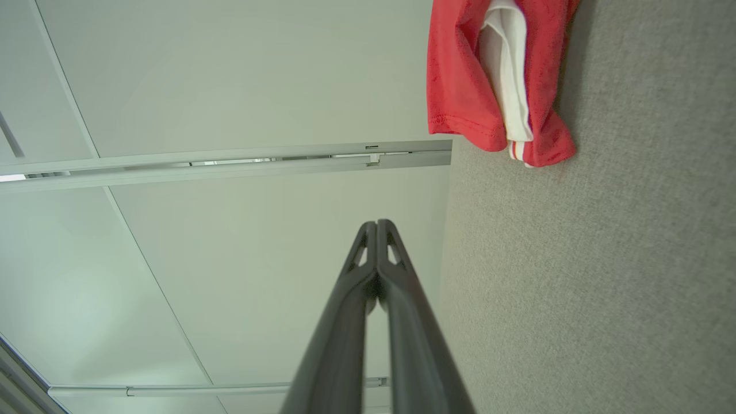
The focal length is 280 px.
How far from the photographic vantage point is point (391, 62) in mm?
555

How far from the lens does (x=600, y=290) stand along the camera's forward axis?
14.3 cm

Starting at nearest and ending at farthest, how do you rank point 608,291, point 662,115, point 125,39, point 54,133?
point 662,115 → point 608,291 → point 125,39 → point 54,133

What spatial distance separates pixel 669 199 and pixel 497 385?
0.226 m

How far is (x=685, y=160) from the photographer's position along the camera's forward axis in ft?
0.337

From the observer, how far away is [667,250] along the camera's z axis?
0.363ft

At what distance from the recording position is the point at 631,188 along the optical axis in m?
0.126

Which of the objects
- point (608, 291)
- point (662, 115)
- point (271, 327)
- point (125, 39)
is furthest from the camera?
point (271, 327)

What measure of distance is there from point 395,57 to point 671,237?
1.779ft

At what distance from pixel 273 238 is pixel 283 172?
0.590 ft

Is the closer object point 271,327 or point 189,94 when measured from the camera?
point 189,94

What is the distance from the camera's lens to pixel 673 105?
0.347 feet

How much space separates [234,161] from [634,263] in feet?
2.184

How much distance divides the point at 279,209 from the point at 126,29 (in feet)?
1.479

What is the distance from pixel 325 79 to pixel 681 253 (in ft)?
1.829

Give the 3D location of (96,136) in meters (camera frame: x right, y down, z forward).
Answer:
(-0.588, -0.147, 0.586)

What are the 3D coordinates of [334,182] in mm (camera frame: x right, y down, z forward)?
(-79, -52, 659)

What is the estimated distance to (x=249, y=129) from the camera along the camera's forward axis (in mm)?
593

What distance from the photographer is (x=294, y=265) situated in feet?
2.476

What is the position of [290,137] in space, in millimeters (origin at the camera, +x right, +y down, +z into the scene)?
(-167, -145, 604)

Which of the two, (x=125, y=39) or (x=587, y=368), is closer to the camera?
(x=587, y=368)

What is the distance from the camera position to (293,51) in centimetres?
53.1
